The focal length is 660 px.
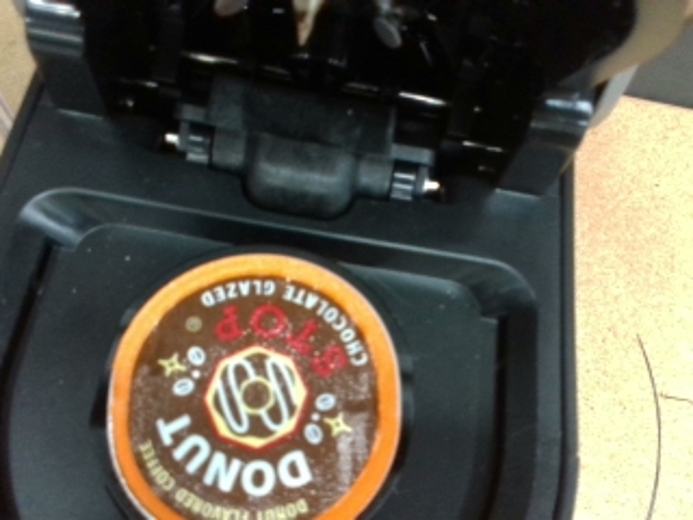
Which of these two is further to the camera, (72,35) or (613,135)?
(613,135)

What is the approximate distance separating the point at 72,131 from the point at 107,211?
18mm

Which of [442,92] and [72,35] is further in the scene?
[442,92]

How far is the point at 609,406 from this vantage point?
1.350 ft

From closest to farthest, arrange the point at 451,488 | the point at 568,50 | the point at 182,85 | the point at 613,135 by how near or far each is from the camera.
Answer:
the point at 568,50
the point at 451,488
the point at 182,85
the point at 613,135

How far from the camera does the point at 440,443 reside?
130mm

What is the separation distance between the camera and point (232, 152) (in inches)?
5.43

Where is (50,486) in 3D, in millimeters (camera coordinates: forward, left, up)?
(119, 55, -40)

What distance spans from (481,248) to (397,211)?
0.019 m

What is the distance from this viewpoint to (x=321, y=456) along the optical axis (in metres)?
0.111

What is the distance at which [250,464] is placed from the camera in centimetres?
10.8

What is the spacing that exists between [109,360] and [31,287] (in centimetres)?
2.7

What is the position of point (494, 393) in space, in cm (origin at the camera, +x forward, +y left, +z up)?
(13.6, -2.8, -2.7)

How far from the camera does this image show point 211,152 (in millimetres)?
138

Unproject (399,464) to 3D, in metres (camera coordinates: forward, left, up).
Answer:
(0.120, -0.008, -0.037)

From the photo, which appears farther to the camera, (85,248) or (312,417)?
(85,248)

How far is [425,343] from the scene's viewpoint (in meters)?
0.138

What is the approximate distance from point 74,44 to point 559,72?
0.086 m

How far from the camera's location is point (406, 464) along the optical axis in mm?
127

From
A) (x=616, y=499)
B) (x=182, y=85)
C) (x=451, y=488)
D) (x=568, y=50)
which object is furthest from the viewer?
(x=616, y=499)

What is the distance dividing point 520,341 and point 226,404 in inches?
2.39

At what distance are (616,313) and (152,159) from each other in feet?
1.219

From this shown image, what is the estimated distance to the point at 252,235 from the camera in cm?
13.8
